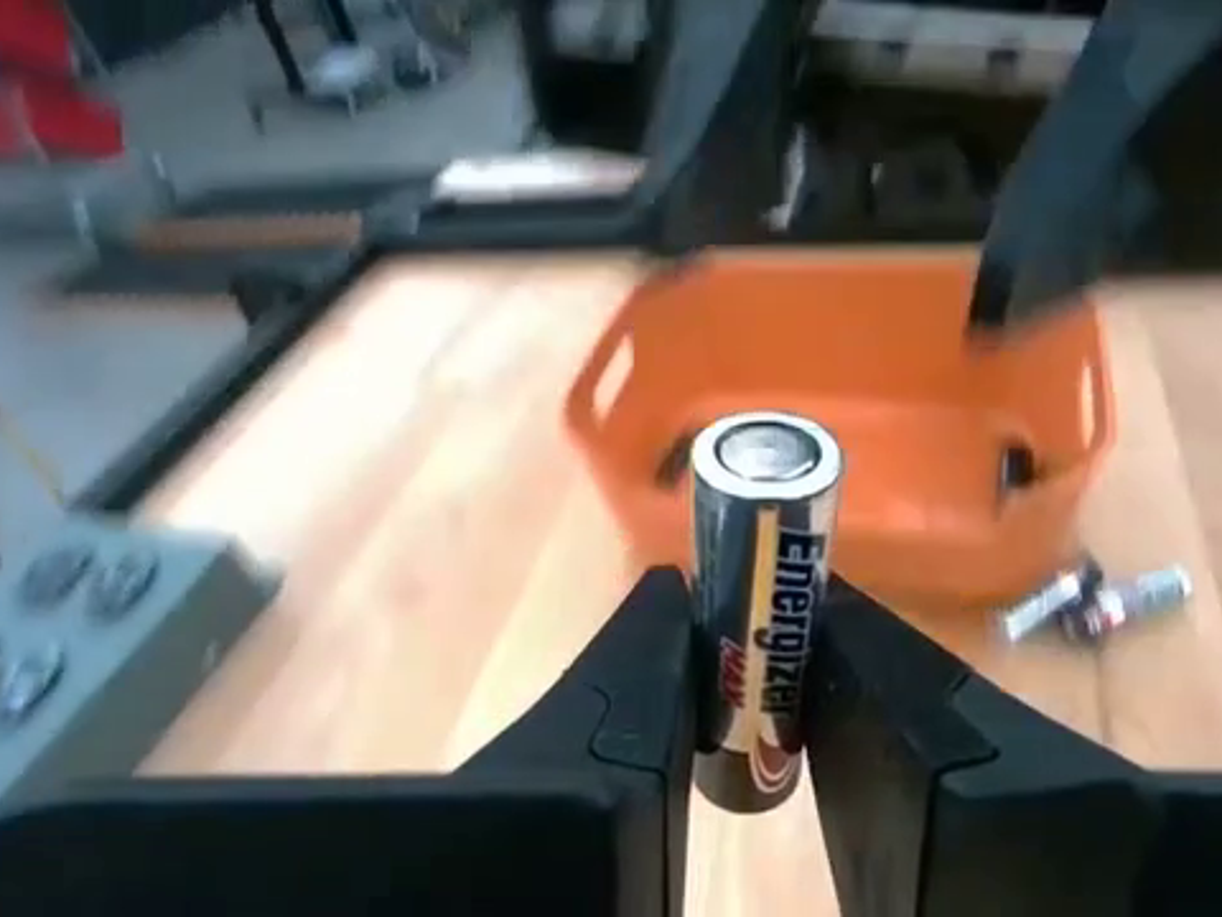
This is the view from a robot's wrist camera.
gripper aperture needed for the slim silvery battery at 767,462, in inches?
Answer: 0.5 in
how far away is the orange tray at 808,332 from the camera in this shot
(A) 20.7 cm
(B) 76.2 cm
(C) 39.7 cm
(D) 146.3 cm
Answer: (C)
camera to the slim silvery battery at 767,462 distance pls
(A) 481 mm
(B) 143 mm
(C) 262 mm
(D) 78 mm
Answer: (D)
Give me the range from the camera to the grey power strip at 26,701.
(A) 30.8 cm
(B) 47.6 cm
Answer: (A)
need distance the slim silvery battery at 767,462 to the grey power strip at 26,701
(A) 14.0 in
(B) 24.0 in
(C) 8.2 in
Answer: (A)
